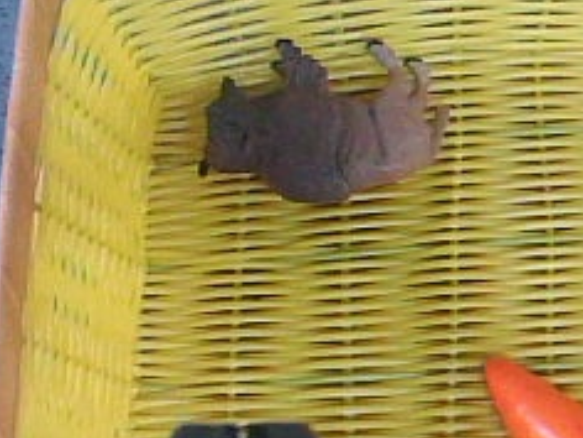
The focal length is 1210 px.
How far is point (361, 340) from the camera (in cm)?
42.6
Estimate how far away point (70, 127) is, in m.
0.412
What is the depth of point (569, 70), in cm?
46.3
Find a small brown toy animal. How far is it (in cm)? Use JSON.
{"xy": [317, 144], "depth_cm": 43.4}
